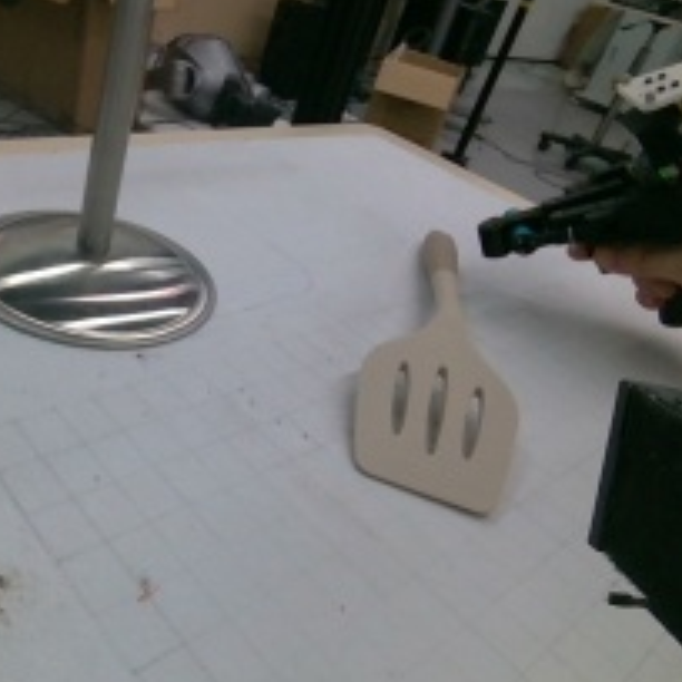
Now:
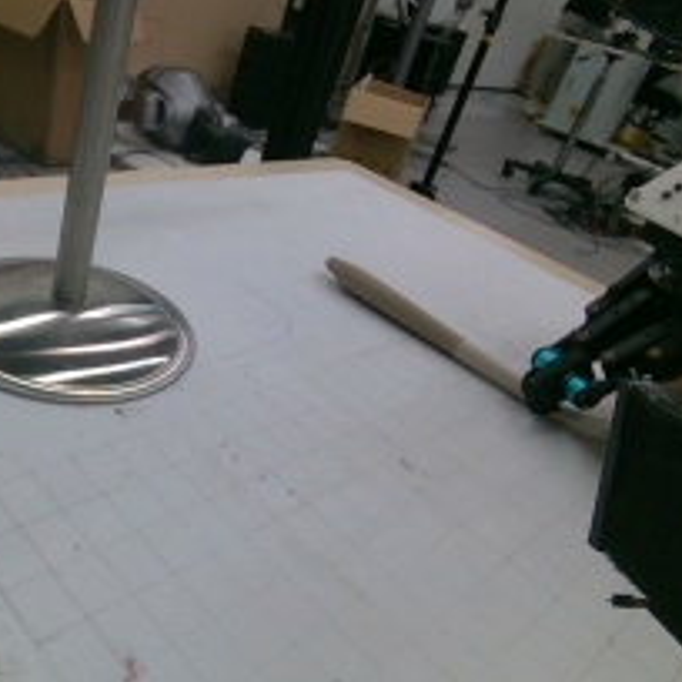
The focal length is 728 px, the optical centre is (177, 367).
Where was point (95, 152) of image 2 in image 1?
[120, 101]
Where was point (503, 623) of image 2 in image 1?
[508, 563]
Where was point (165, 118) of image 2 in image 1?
[194, 87]
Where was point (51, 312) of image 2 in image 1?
[76, 262]
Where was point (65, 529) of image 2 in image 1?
[85, 462]
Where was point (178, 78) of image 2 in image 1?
[208, 46]
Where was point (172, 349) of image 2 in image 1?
[192, 300]
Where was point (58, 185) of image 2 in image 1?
[84, 143]
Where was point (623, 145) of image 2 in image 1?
hidden
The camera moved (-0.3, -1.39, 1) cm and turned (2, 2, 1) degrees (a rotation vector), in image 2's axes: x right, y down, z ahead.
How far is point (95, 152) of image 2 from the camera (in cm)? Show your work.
In image 1: (120, 101)
Lens distortion: small
Without the rotation = (120, 101) rotated by (-2, -2, -1) degrees = (91, 130)
Disparity in y = 130 - 152 = -22 px
Pixels from centre = 130 - 367 = -237 px
Depth = (focal length * move down - pixels from centre * move ahead) / disparity = (728 * (-1.39) - (-237) * 1) / (-22) = (-1011.92 - (-237)) / (-22) = -774.92 / (-22) = 35.2 cm
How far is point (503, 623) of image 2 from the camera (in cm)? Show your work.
In image 1: (508, 563)
Lens distortion: small
Without the rotation = (508, 563) rotated by (-2, -2, -1) degrees = (484, 582)
Disparity in y = 582 - 623 = -41 px
Pixels from centre = 582 - 367 = 215 px
Depth = (focal length * move down - pixels from centre * move ahead) / disparity = (728 * (-1.39) - 215 * 1) / (-41) = (-1011.92 - 215) / (-41) = -1226.92 / (-41) = 29.9 cm
